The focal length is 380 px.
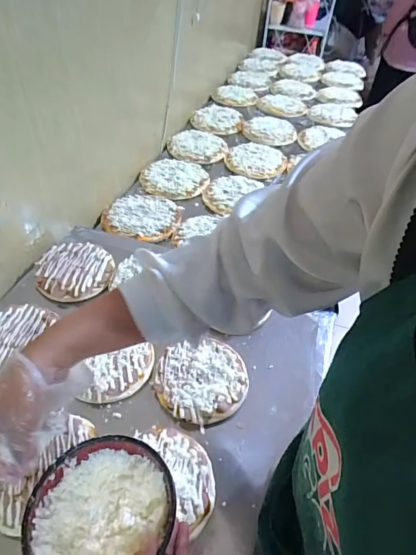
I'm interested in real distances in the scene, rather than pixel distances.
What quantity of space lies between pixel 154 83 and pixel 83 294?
33.75 inches

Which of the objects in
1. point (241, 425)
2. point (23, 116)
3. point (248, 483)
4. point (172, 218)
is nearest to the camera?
point (248, 483)

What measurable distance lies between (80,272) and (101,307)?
42.3cm

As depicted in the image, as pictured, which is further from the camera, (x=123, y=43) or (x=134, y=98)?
(x=134, y=98)

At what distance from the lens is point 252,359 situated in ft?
2.191

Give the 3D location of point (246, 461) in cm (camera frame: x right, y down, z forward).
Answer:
(5.6, 26.7, 55.4)

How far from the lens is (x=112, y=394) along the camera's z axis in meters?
0.596

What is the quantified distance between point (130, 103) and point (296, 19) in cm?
165.0

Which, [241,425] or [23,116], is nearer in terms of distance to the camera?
[241,425]

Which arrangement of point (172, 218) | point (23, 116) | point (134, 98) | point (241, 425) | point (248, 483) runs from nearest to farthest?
point (248, 483) → point (241, 425) → point (23, 116) → point (172, 218) → point (134, 98)

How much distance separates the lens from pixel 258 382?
64.4cm

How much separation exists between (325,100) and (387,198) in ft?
5.753

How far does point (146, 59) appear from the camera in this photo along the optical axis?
1.189 m

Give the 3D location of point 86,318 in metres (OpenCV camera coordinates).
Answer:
(-0.116, 0.039, 0.365)

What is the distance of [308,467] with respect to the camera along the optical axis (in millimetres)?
314

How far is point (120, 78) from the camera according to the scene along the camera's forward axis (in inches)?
46.21

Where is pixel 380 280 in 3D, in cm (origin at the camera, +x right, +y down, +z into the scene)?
(11.9, 0.2, 26.4)

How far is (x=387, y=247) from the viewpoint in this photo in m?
0.245

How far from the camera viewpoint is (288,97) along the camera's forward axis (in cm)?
181.4

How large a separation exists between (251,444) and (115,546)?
26.1 centimetres

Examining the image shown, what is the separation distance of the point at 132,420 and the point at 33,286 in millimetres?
334

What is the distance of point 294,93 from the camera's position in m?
1.860

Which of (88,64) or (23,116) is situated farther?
(88,64)
